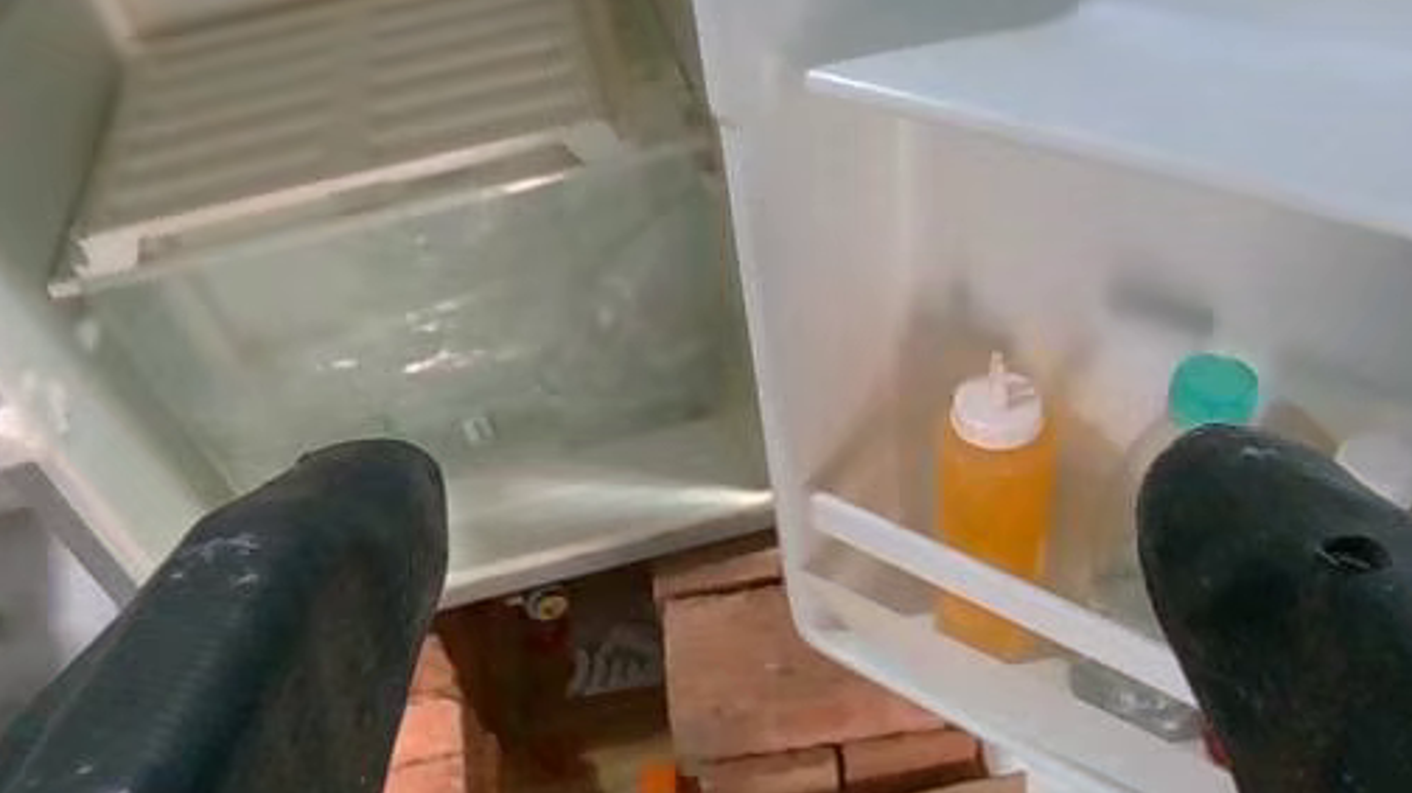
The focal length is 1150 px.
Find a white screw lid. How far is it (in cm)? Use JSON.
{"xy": [995, 410], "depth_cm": 49.1}
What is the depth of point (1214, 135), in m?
0.327
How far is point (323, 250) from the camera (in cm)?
64.9
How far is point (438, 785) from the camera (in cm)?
76.2
